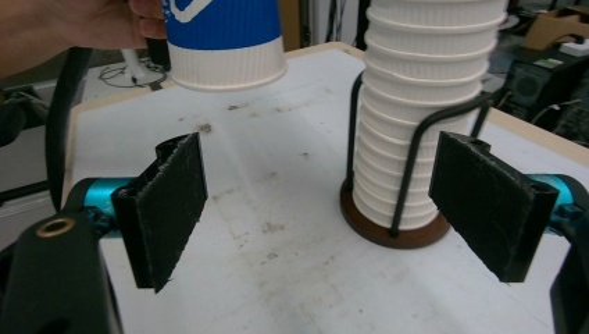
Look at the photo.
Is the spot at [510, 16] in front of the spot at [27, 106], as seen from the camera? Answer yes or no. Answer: no
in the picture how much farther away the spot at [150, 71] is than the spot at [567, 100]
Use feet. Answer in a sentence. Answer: The extra depth of the spot at [150, 71] over the spot at [567, 100] is 2.5 feet.
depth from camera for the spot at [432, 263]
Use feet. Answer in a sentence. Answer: The distance between the camera and the spot at [432, 263] comes out to 0.8 feet.
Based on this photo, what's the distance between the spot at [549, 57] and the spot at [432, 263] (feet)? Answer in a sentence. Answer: The spot at [432, 263] lies at a distance from the spot at [549, 57] of about 5.1 feet.
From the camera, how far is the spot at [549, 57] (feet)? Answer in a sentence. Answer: The depth of the spot at [549, 57] is 4.3 feet.
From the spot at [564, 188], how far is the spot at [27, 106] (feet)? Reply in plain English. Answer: Straight-line distance, the spot at [564, 188] to the spot at [27, 106]: 7.6 feet.
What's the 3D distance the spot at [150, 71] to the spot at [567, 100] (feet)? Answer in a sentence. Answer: The distance from the spot at [150, 71] to the spot at [567, 100] is 7.8 feet.
